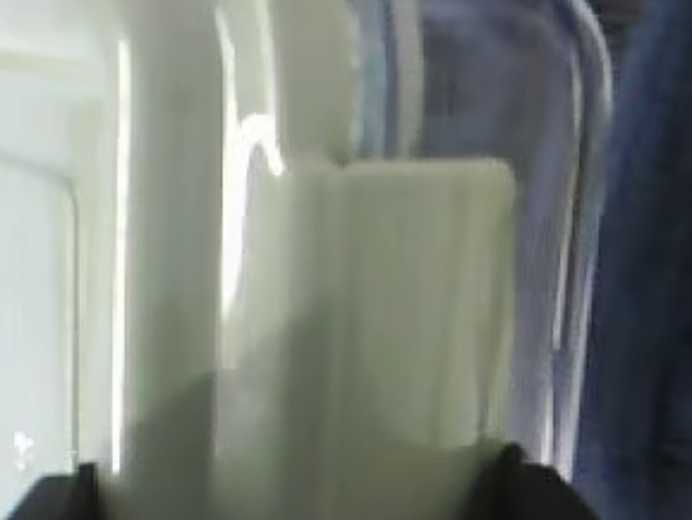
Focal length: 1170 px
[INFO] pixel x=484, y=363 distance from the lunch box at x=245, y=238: 25 millimeters
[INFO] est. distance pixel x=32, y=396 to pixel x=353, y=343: 46 millimeters
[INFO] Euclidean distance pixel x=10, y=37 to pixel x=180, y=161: 31 millimeters
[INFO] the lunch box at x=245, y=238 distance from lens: 97 millimeters
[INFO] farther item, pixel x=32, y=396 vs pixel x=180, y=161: pixel x=32, y=396
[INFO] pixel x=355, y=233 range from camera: 96 millimeters
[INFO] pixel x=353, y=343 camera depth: 97 millimeters
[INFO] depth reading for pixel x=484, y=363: 105 millimeters
